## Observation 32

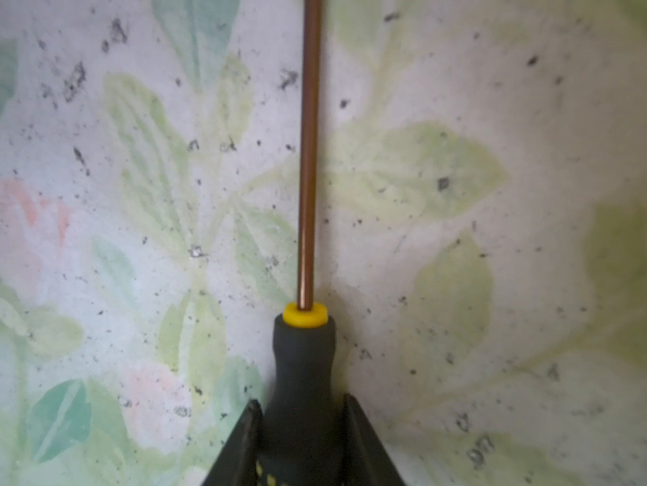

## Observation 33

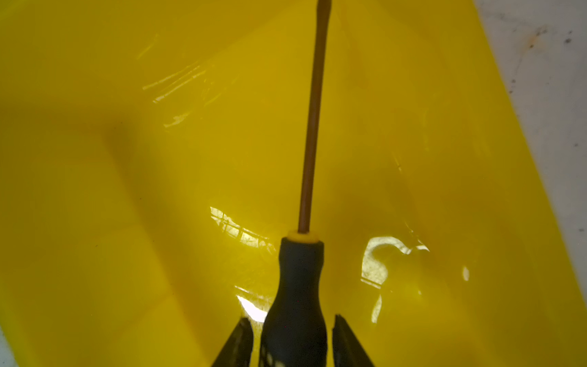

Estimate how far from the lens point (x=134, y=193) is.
About 148 mm.
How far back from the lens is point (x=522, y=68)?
About 118 mm.
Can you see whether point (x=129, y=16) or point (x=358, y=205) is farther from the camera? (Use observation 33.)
Point (x=358, y=205).
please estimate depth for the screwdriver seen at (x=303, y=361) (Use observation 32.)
About 80 mm.
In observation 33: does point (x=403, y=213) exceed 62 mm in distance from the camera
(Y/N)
Y.
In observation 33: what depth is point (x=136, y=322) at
About 121 mm.
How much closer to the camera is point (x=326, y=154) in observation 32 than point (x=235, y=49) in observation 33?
49 mm.
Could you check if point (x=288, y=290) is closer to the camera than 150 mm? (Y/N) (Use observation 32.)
Y.
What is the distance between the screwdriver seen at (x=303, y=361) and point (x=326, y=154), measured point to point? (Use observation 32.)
About 58 mm.
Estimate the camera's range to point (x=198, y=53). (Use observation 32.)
About 81 mm.
